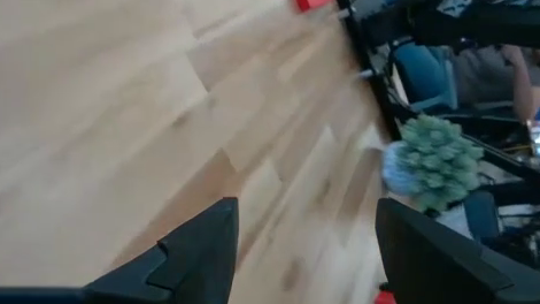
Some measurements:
The z-distance from the camera to point (302,15) is four hundred eighty-nine millimetres.
Point (418,286) appears at a camera distance of eighty-three millimetres.
From the lens, point (470,7) is about five hundred twenty-one millimetres away.
